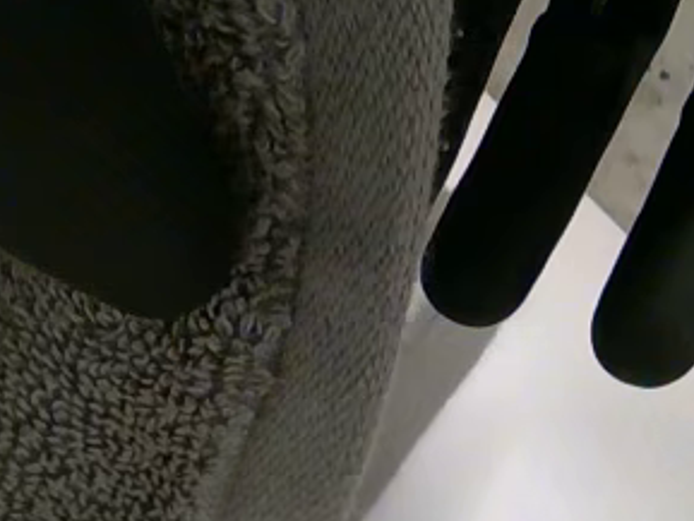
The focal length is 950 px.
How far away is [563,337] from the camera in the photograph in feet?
1.251

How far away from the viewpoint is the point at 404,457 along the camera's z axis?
0.840 ft

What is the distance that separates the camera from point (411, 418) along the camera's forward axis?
27.3cm

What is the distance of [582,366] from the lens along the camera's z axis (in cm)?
37.2

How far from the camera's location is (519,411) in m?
0.313

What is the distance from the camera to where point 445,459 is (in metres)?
0.266

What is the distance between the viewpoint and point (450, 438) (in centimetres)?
27.7

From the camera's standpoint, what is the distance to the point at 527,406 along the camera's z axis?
31.8 centimetres
